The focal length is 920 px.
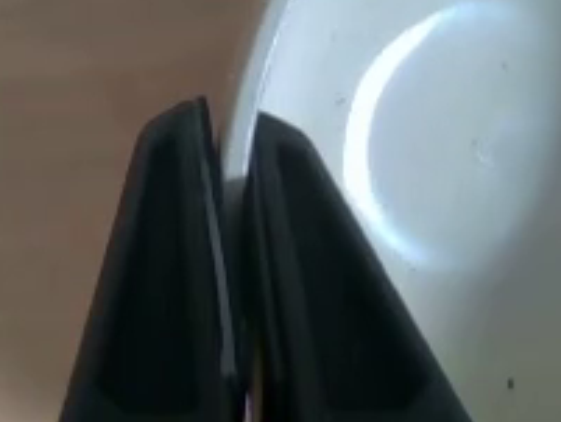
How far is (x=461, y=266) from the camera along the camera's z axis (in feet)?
0.56

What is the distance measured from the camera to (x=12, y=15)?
18.3 centimetres

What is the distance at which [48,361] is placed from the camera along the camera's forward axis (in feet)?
0.54

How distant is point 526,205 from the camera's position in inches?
6.75

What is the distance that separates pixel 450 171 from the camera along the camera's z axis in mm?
166

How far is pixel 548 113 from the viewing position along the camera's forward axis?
0.553 ft

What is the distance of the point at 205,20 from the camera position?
21.3cm

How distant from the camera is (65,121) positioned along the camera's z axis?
0.18m

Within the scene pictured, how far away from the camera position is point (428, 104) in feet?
0.53
